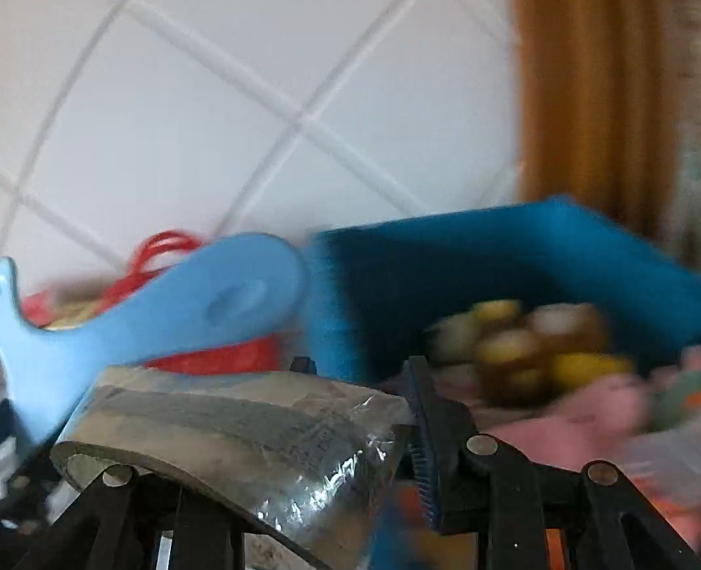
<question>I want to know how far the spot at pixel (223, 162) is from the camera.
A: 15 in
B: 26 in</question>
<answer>B</answer>
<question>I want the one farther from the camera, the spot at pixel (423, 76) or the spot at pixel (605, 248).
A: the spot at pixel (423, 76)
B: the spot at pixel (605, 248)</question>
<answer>A</answer>
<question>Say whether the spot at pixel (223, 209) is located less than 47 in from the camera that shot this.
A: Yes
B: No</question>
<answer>A</answer>
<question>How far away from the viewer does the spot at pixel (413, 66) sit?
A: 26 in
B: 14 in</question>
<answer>A</answer>
